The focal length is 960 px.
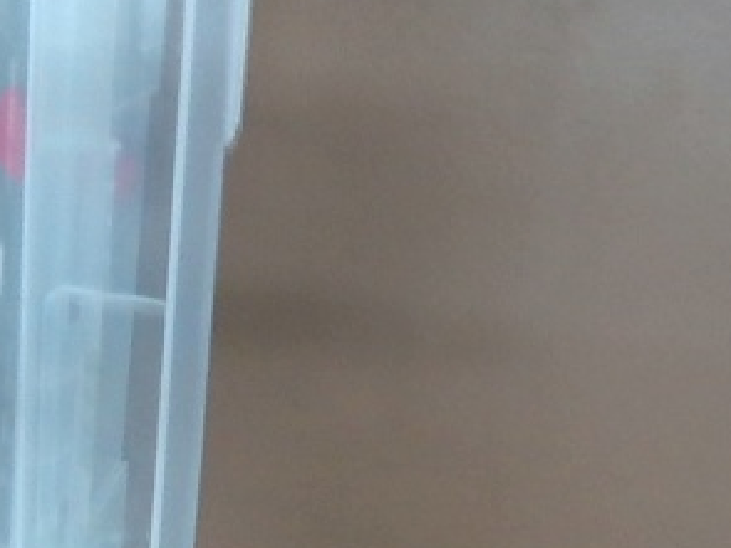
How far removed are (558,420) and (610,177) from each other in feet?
0.41

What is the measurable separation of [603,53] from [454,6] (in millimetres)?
71

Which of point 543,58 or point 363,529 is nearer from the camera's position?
point 543,58

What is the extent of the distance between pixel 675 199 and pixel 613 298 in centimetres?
5.6

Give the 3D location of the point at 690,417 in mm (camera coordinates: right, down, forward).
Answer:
(165, 73, 471)

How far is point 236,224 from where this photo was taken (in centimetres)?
47.1

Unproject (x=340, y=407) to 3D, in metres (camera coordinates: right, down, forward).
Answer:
(-0.012, 0.068, 0.489)

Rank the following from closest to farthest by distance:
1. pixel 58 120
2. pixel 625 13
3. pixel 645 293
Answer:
pixel 58 120
pixel 625 13
pixel 645 293

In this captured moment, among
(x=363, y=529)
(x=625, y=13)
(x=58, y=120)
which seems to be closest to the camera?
(x=58, y=120)

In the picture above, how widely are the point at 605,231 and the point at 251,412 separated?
19.9 cm

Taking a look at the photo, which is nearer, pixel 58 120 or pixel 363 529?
pixel 58 120

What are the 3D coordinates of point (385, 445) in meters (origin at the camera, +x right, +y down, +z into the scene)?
(0.011, 0.088, 0.491)

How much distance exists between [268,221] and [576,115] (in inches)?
6.08

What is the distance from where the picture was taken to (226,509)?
0.51m

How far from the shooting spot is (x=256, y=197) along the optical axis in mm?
468

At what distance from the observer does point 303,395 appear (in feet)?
1.60

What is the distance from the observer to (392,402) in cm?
48.5

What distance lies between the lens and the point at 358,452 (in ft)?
1.62

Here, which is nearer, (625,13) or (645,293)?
(625,13)

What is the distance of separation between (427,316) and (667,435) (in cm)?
13.7

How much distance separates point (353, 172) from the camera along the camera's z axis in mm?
460

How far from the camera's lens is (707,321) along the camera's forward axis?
0.46 m

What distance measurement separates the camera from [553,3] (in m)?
0.43
